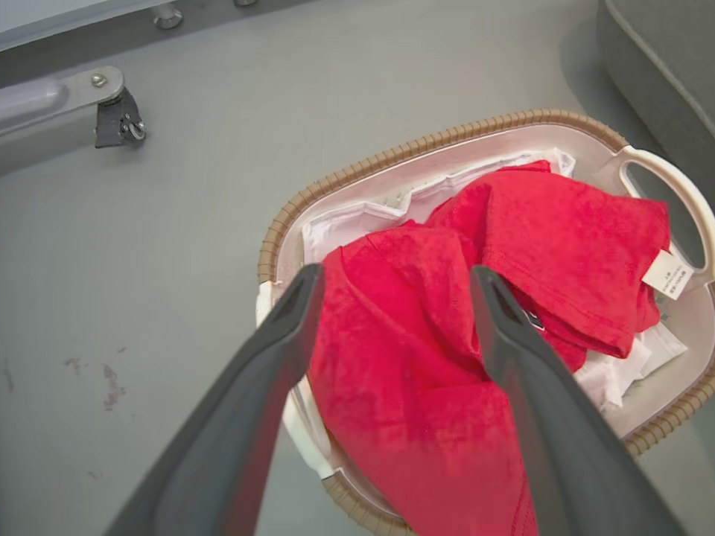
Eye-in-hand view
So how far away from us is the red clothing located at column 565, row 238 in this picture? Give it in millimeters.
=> around 238 mm
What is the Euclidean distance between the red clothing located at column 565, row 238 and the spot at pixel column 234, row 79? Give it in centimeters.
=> around 44.7 cm
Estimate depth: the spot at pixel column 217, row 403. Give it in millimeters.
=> around 67 mm
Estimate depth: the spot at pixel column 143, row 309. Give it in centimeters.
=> around 38.8 cm
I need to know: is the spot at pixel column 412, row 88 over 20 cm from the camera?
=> yes
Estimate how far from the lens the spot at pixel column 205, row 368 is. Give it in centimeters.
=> around 36.8 cm
